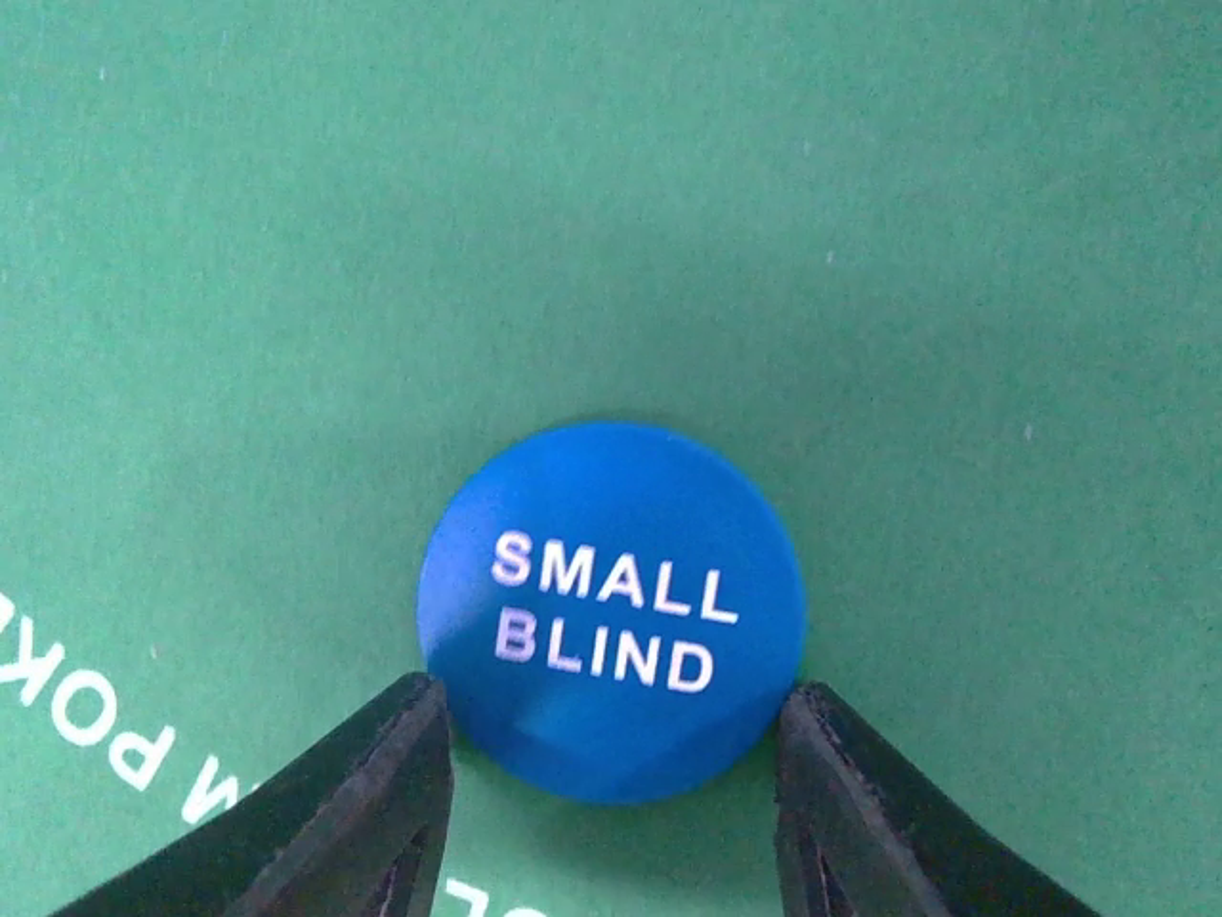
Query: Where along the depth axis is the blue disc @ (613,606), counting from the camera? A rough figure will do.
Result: I'd say 9 cm.
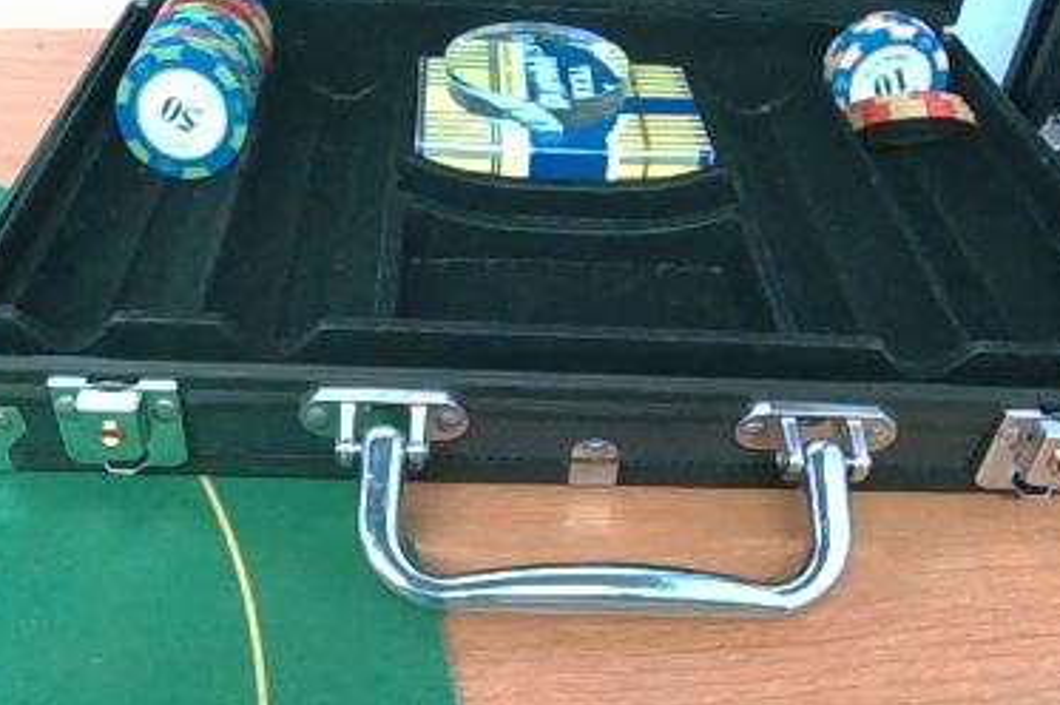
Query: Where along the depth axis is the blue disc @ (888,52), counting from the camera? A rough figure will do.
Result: I'd say 37 cm.
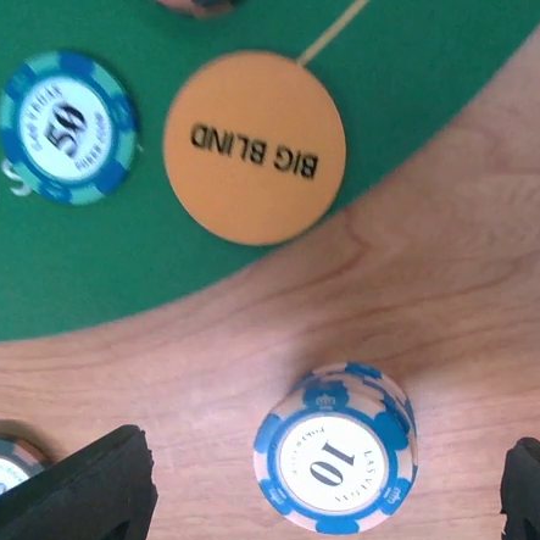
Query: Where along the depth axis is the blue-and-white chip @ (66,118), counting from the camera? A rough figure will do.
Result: I'd say 13 cm.
